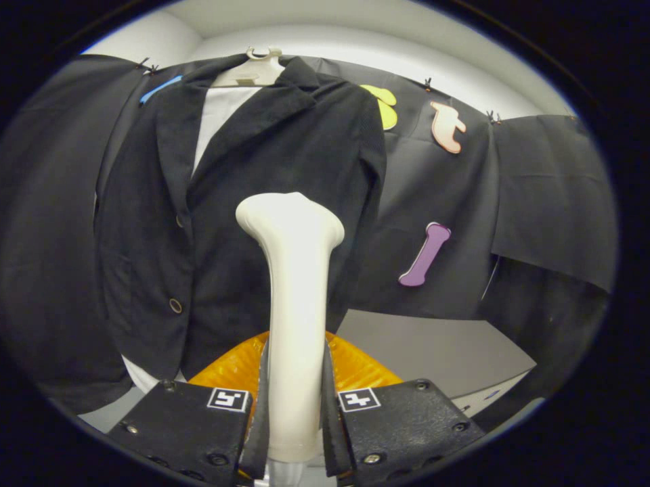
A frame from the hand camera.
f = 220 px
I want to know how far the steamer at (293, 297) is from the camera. approx. 0.119 m
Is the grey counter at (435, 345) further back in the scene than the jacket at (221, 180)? yes
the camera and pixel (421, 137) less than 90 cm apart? yes
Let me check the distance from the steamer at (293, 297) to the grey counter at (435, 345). approx. 0.372 m
